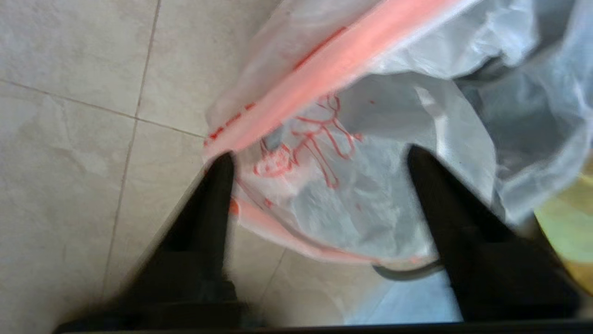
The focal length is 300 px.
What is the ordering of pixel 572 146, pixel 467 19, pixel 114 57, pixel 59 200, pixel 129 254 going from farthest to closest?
pixel 129 254 > pixel 59 200 > pixel 114 57 > pixel 572 146 > pixel 467 19

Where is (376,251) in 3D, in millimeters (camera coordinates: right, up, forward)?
(63, -62, 233)

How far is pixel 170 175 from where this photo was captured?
18.67 inches

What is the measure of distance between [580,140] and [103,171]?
54.7 cm

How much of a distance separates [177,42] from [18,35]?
0.18 metres

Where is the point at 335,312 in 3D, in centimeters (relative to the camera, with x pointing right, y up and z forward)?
(9.9, -35.0, 74.1)

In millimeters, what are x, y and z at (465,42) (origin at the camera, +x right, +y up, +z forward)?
(96, 73, 169)

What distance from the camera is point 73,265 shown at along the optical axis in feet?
1.71

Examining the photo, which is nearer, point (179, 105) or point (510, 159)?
point (510, 159)

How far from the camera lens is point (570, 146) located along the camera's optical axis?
21.2 centimetres

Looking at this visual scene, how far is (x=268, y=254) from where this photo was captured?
604mm

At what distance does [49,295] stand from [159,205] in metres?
0.28

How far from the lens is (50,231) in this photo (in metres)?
0.48

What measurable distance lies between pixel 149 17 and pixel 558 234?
2.575 feet

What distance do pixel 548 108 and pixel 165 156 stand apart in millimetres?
455

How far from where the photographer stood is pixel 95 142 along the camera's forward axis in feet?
1.41

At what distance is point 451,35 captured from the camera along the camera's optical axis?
0.17 metres

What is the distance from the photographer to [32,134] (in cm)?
41.0

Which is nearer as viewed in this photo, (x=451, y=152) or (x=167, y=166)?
(x=451, y=152)

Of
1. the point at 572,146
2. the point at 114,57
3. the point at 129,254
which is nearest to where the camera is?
the point at 572,146

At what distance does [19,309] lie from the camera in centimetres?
53.8

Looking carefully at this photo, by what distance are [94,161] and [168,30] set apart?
22.1cm

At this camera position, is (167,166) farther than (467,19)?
Yes
